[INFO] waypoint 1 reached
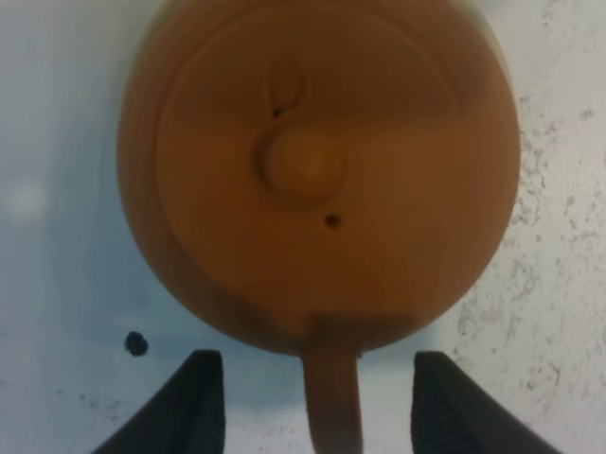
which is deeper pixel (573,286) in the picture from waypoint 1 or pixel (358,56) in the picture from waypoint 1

Looking at pixel (573,286) in the picture from waypoint 1 and pixel (358,56) in the picture from waypoint 1, the one further back is pixel (573,286) in the picture from waypoint 1.

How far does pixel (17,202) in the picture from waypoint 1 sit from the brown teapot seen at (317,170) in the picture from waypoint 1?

The segment joining the brown teapot seen at (317,170) in the picture from waypoint 1 and pixel (17,202) in the picture from waypoint 1 has a length of 119 millimeters.

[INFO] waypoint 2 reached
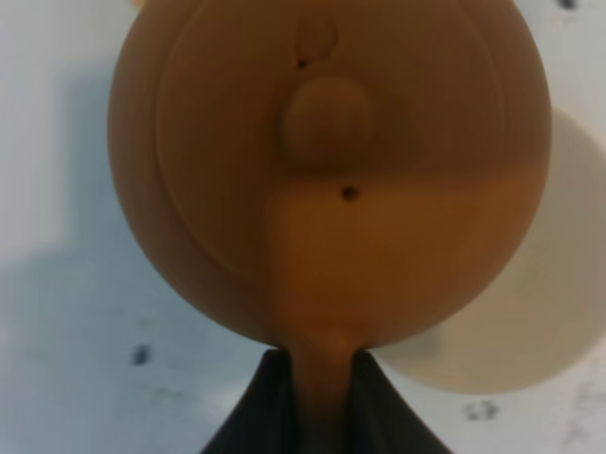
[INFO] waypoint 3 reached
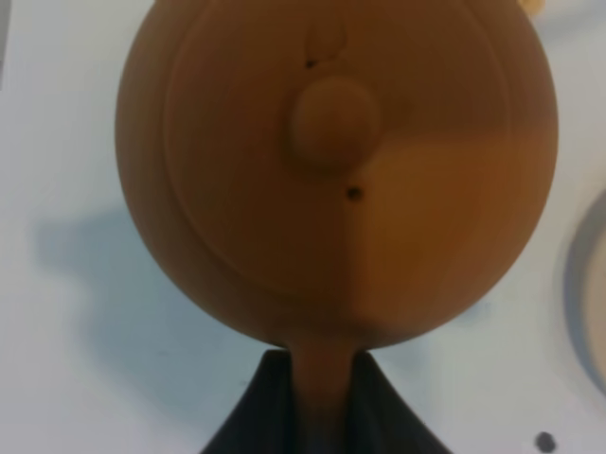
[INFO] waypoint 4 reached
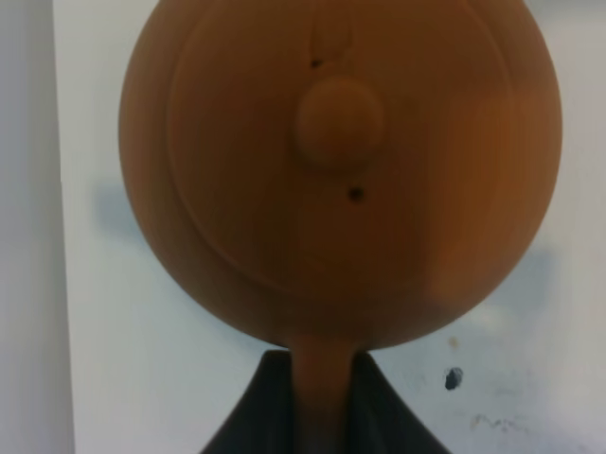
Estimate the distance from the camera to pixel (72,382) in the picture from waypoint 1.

The photo places pixel (72,382) in the picture from waypoint 1 at a depth of 188 millimeters.

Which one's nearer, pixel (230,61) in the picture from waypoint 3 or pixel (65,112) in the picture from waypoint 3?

Comparing pixel (230,61) in the picture from waypoint 3 with pixel (65,112) in the picture from waypoint 3, the nearer to the camera is pixel (230,61) in the picture from waypoint 3.

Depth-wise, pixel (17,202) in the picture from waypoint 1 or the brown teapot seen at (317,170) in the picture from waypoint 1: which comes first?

Between pixel (17,202) in the picture from waypoint 1 and the brown teapot seen at (317,170) in the picture from waypoint 1, the one that comes first in depth is the brown teapot seen at (317,170) in the picture from waypoint 1.

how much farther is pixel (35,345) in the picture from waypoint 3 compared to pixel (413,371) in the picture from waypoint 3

With pixel (413,371) in the picture from waypoint 3 set to zero depth, pixel (35,345) in the picture from waypoint 3 sits at 56 millimeters.

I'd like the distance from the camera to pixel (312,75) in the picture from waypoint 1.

Pixel (312,75) in the picture from waypoint 1 lies at roughly 103 millimeters from the camera.

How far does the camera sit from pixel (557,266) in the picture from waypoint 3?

The photo places pixel (557,266) in the picture from waypoint 3 at a depth of 210 millimeters.

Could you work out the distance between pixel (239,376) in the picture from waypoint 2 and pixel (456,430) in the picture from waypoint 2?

The 3D distance between pixel (239,376) in the picture from waypoint 2 and pixel (456,430) in the picture from waypoint 2 comes to 87 millimeters.

